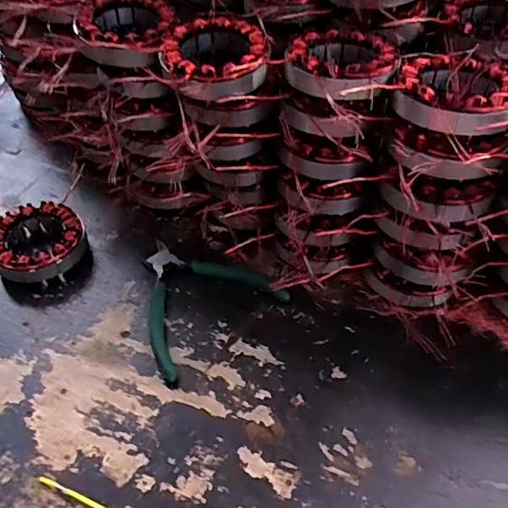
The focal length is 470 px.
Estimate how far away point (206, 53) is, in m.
0.368
